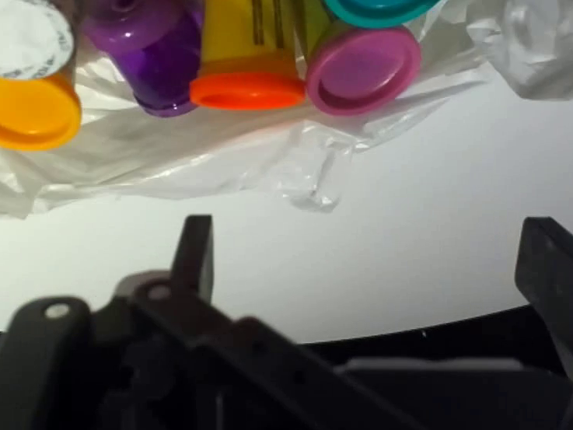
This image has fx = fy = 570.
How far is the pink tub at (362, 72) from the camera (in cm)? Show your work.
Actual size ≈ 5.2 cm
Edge pixels: (301, 28), (401, 94)
Size in pixels = √((401 − 301)² + (94 − 28)²) = 120 px
Depth = focal length × actual size ÷ size in pixels = 570 × 5.2 ÷ 120 = 24.7 cm
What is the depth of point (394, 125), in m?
0.268
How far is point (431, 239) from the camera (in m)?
0.540
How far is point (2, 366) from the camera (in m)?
0.093
